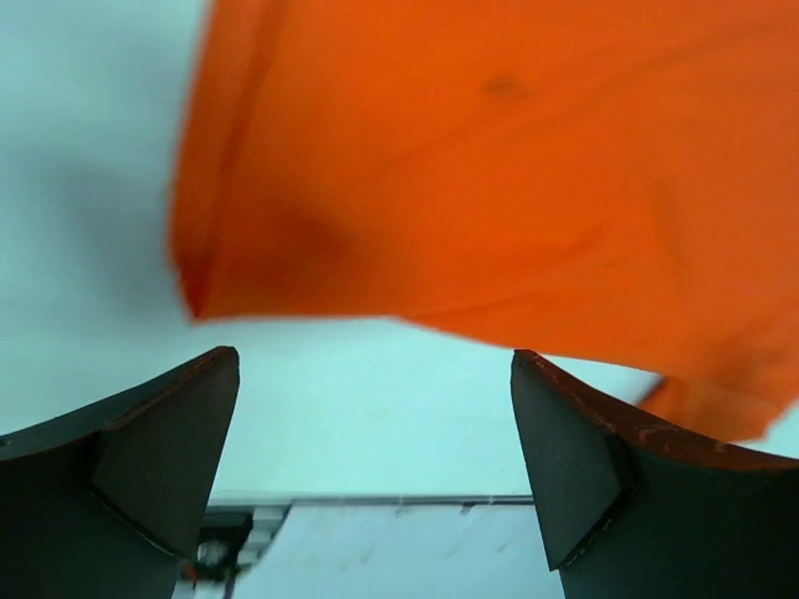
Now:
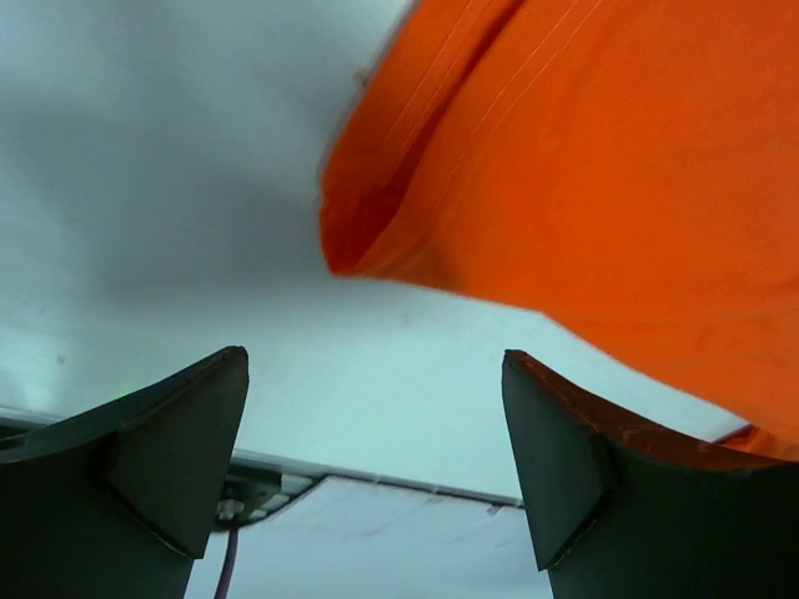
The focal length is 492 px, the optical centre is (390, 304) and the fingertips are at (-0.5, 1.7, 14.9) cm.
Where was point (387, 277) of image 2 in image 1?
[236, 313]
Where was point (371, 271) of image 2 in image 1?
[219, 310]
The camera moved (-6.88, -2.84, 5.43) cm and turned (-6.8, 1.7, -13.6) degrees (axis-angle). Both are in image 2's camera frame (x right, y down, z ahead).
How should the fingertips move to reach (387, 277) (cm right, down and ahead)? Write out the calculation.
Same point in image 1: (236, 313)
Lens distortion: small
With the camera's turn undone = (236, 313) rotated by (6.8, -1.7, 13.6) degrees = (228, 216)
Disparity in x = 228 - 387 = -159 px
Pixels from centre = 228 - 390 = -162 px
Depth = (focal length × move right - pixels from centre × move ahead) / disparity = (492 × (-6.88) - (-162) × 5.43) / (-159) = (-3384.96 - (-879.66)) / (-159) = -2505.3 / (-159) = 15.8 cm
Right of the camera = (x - centre x) × depth / focal length = (387 - 390) × 15.8 / 492 = -0.1 cm
Down from the camera = (y - centre y) × depth / focal length = (277 - 304) × 15.8 / 492 = -0.9 cm
From the fingertips = (right, down, depth) - fingertips = (-0.1, -0.9, 15.8) - (-0.5, 1.7, 14.9) = (0.4, -2.6, 0.9) cm
Between the fingers? no
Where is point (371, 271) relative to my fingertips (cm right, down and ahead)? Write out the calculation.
Same point in image 1: (219, 310)
Lens distortion: small
With the camera's turn undone = (219, 310) rotated by (6.8, -1.7, 13.6) degrees = (211, 209)
Disparity in x = 211 - 371 = -160 px
Pixels from centre = 211 - 390 = -179 px
Depth = (focal length × move right - pixels from centre × move ahead) / disparity = (492 × (-6.88) - (-179) × 5.43) / (-160) = (-3384.96 - (-971.97)) / (-160) = -2412.99 / (-160) = 15.1 cm
Right of the camera = (x - centre x) × depth / focal length = (371 - 390) × 15.1 / 492 = -0.6 cm
Down from the camera = (y - centre y) × depth / focal length = (271 - 304) × 15.1 / 492 = -1.0 cm
From the fingertips = (right, down, depth) - fingertips = (-0.6, -1.0, 15.1) - (-0.5, 1.7, 14.9) = (-0.1, -2.7, 0.2) cm
Between the fingers? no
